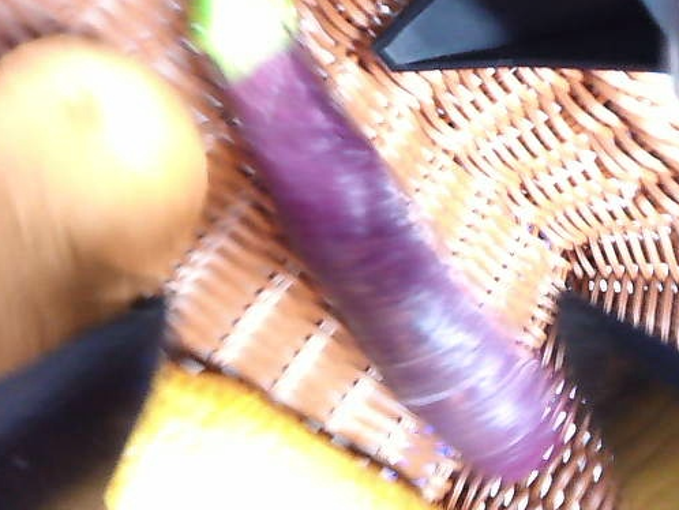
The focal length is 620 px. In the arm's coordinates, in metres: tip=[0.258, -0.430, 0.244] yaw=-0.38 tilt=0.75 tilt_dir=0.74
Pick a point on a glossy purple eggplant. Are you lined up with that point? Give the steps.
Glossy purple eggplant: at (382, 266)
Going straight down, the gripper lands at: (310, 323)
Offset right in the image ≈ 0.022 m
Offset up in the image ≈ 0.017 m
Image right, in the arm's axes = (cos(yaw), sin(yaw)) = (cos(-0.38), sin(-0.38)) = (0.929, -0.371)
Image up, in the arm's axes = (-sin(yaw), cos(yaw)) = (0.371, 0.929)
Move = offset right × image right + offset up × image up = 0.022 × (0.929, -0.371) + 0.017 × (0.371, 0.929) = (0.027, 0.008) m
Goal = tip + move = (0.258, -0.430) + (0.027, 0.008) = (0.285, -0.422) m
Length of the move = √(0.027² + 0.008²) = 0.028 m
Lined up (within 0.02 m)? 0.028 ≥ 0.02, so no
